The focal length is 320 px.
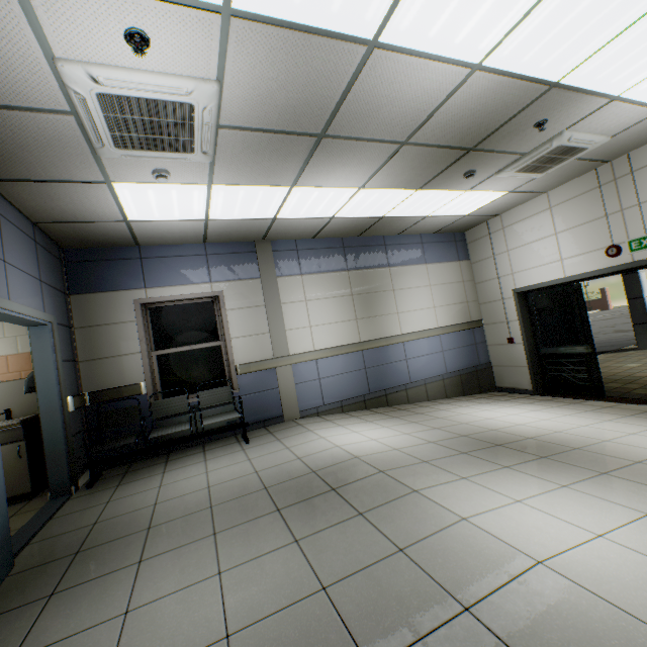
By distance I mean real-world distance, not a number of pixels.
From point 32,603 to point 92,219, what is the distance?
383 cm

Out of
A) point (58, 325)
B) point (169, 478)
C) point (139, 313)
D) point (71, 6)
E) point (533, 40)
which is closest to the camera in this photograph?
point (71, 6)

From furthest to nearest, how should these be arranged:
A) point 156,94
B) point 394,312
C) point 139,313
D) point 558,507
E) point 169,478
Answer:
point 394,312 → point 139,313 → point 169,478 → point 156,94 → point 558,507

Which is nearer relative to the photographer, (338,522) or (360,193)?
(338,522)

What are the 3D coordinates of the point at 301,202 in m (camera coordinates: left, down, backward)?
(0.31, -1.73, -4.63)

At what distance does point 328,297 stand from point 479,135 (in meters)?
3.54

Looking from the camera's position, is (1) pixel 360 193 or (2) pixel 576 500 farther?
(1) pixel 360 193

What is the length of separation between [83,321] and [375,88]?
194 inches

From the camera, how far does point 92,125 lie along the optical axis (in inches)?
98.5

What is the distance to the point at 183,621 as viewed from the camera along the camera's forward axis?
65.8 inches

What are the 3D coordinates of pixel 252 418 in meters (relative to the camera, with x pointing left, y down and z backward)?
(1.22, 1.62, -5.55)

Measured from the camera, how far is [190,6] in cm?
184

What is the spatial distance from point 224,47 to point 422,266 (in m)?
5.93

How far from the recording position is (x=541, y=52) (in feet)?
8.58

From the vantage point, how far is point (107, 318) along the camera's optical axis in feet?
16.2

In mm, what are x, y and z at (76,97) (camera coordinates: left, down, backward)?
(1709, -1562, -2236)

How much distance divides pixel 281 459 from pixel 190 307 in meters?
3.11

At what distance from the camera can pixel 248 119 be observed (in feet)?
9.18

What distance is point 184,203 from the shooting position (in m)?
4.07

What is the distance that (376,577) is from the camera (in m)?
1.74

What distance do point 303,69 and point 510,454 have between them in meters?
3.89

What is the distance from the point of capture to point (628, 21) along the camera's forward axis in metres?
2.47
